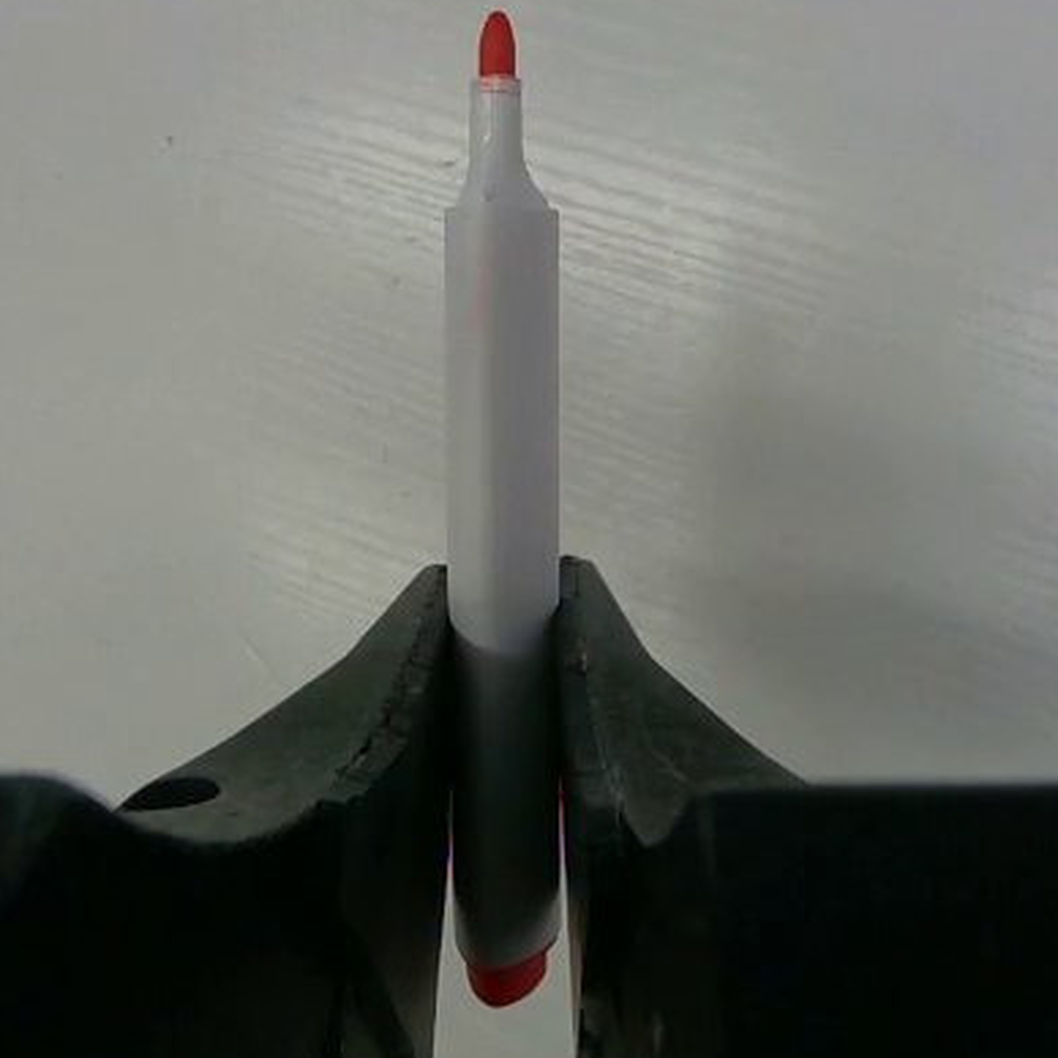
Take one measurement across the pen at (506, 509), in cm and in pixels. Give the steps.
Real span ≈ 1.2 cm
Opposite edges: (448, 509), (557, 509)
Span in pixels = 557 - 448 = 109 px
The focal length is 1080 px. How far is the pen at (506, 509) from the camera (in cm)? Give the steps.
Depth = focal length × real span / span in pixels = 1080 × 1.2 / 109 = 11.9 cm
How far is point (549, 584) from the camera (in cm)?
12.0
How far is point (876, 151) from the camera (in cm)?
18.9
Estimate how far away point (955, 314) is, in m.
0.187
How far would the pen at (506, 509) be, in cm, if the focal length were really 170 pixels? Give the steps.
Depth = focal length × real span / span in pixels = 170 × 1.2 / 109 = 1.9 cm
